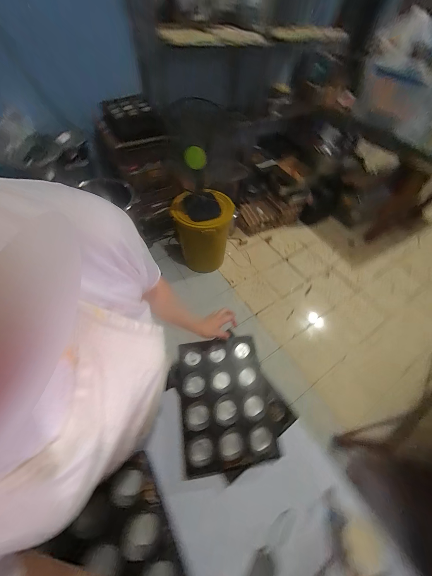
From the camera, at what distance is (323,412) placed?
119.9 cm

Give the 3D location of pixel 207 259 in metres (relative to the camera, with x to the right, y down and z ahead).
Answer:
(-0.079, -0.250, 1.790)

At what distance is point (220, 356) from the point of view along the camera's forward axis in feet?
2.225

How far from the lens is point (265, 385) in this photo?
63.4 centimetres

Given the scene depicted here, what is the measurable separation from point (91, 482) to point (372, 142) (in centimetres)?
243.9

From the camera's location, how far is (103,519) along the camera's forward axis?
1.470 feet

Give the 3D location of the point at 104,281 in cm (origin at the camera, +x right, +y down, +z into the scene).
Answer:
(-12.1, -0.7, 22.1)

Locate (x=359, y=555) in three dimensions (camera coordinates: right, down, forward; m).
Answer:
(0.322, 0.600, 0.455)

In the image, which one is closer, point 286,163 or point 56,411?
point 56,411

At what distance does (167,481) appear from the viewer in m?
0.519

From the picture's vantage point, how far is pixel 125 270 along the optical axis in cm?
24.8

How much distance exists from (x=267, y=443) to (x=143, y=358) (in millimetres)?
508

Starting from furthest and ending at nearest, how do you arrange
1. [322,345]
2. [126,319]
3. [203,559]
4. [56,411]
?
[322,345]
[203,559]
[126,319]
[56,411]

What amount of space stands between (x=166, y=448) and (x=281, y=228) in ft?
7.011

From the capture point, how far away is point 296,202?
2132 mm

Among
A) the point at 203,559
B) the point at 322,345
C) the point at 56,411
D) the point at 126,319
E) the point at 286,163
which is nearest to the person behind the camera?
the point at 56,411

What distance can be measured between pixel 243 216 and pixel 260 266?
0.525m

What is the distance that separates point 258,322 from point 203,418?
3.648 feet

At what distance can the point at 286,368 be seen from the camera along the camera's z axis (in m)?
1.443

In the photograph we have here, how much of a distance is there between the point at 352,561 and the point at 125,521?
0.515 metres

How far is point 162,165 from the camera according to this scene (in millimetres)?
1481

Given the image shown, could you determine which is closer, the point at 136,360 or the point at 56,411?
the point at 56,411
